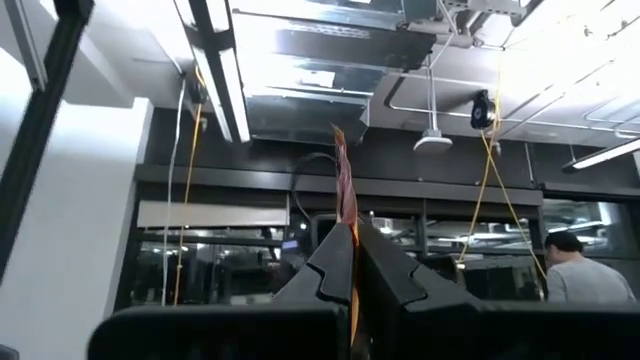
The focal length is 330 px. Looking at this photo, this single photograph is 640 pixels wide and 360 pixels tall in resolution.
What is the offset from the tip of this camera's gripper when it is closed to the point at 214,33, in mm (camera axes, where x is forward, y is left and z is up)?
(1543, 584, 773)

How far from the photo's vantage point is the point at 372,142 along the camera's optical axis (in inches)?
154.60

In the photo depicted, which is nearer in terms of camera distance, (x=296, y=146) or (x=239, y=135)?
(x=239, y=135)

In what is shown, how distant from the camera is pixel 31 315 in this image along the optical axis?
8.676 feet

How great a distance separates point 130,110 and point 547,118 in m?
4.694

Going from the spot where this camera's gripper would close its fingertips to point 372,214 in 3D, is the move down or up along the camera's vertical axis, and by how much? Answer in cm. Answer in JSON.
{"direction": "down", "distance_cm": 37.5}

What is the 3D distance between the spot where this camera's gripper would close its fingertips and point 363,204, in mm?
3605

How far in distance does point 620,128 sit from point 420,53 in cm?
313.4

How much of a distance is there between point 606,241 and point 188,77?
5.413 m

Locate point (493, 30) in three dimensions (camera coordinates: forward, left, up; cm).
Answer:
(259.0, -135.5, 121.0)

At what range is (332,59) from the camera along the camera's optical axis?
8.148 ft

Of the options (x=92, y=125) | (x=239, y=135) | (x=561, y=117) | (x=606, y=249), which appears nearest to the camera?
(x=239, y=135)

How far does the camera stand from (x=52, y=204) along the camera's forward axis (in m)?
2.971

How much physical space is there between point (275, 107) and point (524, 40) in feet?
7.315

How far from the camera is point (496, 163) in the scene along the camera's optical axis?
4.038 m

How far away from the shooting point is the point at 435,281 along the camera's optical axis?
65 mm

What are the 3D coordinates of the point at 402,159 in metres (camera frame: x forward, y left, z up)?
(3.912, -0.925, 0.249)

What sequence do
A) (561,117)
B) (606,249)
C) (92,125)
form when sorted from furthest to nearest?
(606,249) > (561,117) > (92,125)

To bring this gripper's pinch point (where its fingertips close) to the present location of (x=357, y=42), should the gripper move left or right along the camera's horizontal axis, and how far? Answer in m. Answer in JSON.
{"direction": "right", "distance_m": 0.215}

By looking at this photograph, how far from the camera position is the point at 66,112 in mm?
3298

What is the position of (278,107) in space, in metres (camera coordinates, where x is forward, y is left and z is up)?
(3.103, 0.455, 0.697)

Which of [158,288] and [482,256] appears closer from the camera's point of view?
[158,288]

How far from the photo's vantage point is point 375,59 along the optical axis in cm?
246.1

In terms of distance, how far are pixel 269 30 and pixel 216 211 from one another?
7.025ft

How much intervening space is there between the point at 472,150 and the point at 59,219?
14.846ft

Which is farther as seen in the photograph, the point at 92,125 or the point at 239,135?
the point at 92,125

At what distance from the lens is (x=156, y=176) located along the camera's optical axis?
3.538m
